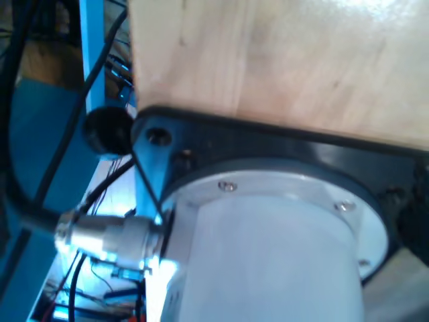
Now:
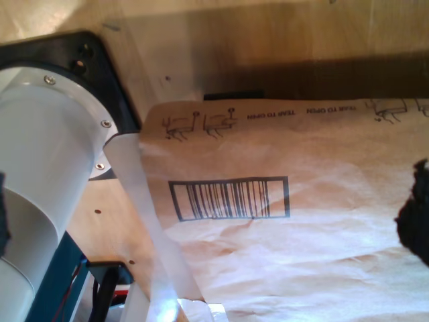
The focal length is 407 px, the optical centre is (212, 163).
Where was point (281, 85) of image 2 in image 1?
out of view
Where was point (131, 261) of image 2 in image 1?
out of view
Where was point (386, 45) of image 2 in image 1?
out of view
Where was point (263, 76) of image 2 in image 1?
out of view
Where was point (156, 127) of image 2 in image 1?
out of view
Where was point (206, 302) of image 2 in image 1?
out of view
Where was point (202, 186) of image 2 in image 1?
out of view
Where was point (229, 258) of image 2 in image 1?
out of view
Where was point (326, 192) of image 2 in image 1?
out of view
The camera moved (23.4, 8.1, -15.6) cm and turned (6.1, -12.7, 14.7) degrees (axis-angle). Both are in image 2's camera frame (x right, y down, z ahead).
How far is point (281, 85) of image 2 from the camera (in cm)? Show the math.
Match in image 1: out of view, so can't triangulate
Estimated depth ~ 31.9 cm
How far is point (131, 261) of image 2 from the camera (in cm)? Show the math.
Match in image 1: out of view, so can't triangulate
Estimated depth ~ 51.0 cm
